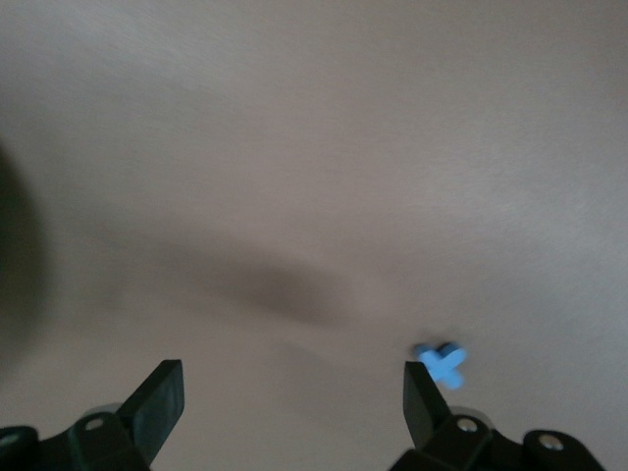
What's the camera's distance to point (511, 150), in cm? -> about 18.9cm
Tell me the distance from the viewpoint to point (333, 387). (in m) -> about 0.218m
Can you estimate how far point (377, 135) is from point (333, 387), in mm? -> about 141mm
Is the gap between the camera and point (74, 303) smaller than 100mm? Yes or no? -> no
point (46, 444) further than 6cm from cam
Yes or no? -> yes
